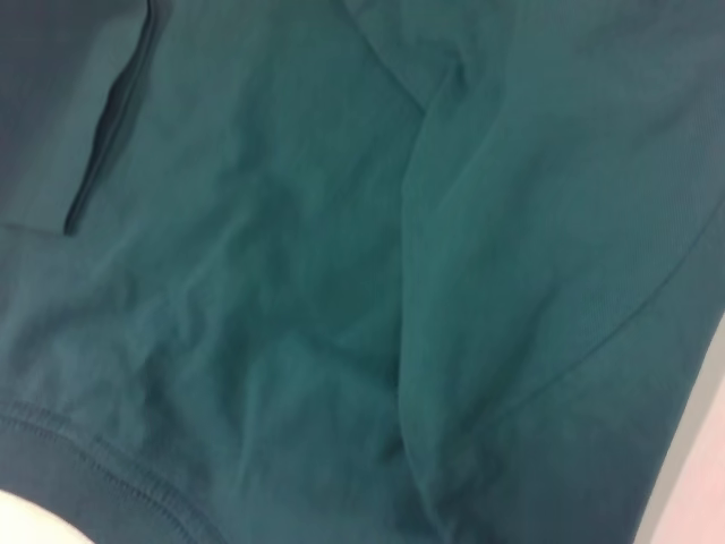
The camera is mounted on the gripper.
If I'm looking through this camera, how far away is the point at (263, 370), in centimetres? 23.1 centimetres.
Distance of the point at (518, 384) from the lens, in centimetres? 21.6 centimetres.
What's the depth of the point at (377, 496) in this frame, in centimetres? 21.2 centimetres.
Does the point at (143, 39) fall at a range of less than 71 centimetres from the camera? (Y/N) Y.
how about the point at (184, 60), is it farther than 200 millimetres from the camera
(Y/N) Y.
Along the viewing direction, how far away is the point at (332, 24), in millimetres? 273 millimetres.
